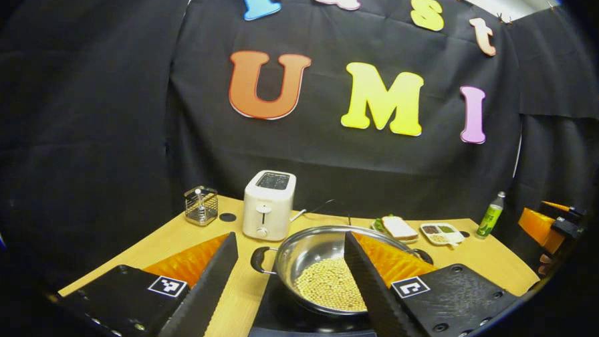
Operator: Let me know the depth of the sandwich plate seen at <397, 227>. Answer in mm. No need to be exact.
Robot: ~613 millimetres
Operator: Tell me which of pixel <273, 85> and the divided bean tray seen at <440, 231> is more distant from the lens.
Robot: pixel <273, 85>
Operator: Let me check the distance from the white toaster seen at <269, 204> to the divided bean tray seen at <440, 231>. Answer in mm. No need to be exact.
Robot: ~592 millimetres
Operator: Tell me the distance from the camera to the white toaster seen at <269, 204>. Answer in mm. No need to be exact.
Robot: ~497 millimetres
Operator: Does the wooden table seen at <164, 241> lie farther from the camera than pixel <432, 154>? Answer yes or no.
Robot: no
Operator: If I'm looking through this camera, how far away is pixel <257, 205> (mm)? No need to be exact.
Robot: ~498 millimetres
